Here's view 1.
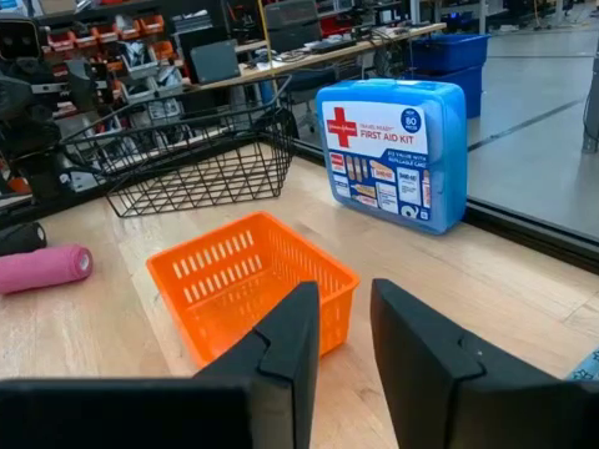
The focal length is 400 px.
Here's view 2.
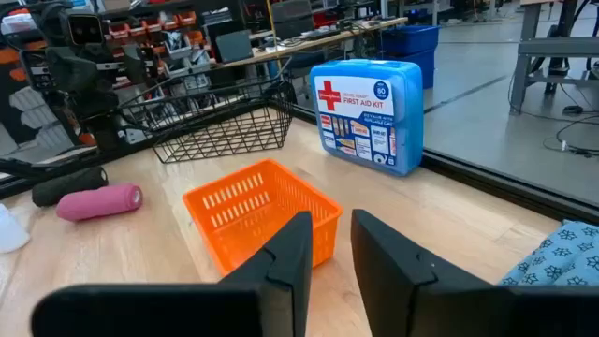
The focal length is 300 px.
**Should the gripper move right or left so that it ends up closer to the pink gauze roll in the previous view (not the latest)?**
left

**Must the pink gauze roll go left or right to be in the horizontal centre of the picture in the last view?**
right

